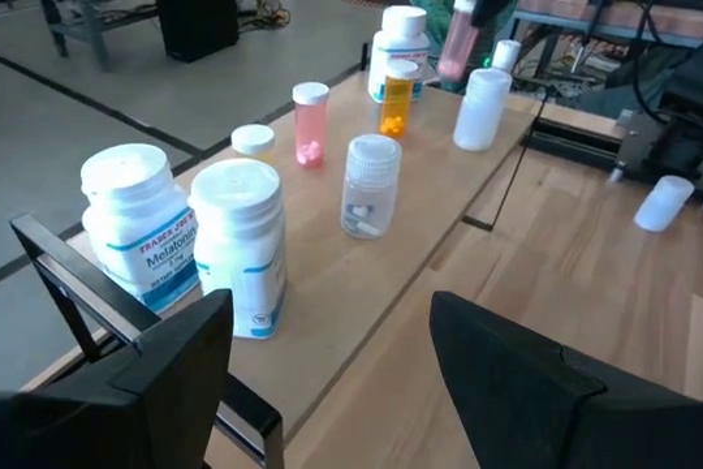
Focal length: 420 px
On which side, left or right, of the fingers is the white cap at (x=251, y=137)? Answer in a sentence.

In this image, the white cap at (x=251, y=137) sits on the gripper's left.

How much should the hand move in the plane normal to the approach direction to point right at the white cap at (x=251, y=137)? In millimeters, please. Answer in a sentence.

It's 42 millimeters to the left and 25 millimeters up in the gripper's frame.

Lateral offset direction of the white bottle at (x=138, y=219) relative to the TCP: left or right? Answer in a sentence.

The white bottle at (x=138, y=219) is positioned to the gripper's left.

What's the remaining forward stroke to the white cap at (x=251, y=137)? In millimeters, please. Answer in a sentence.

Ignoring sideways offset, the white cap at (x=251, y=137) is ahead of the fingertips along the tool axis by 168 millimeters.

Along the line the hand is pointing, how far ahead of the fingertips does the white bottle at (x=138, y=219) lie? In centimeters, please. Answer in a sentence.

Along the tool axis, the white bottle at (x=138, y=219) sits beyond the tool tip by 9 centimeters.

